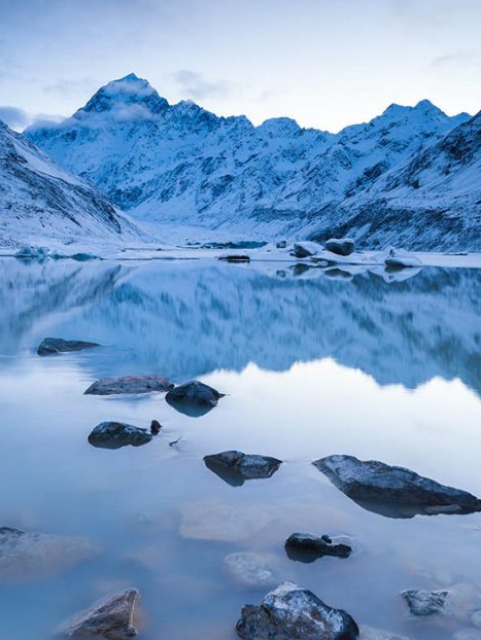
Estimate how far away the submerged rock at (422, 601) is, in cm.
302.6
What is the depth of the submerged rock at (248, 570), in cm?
335.2
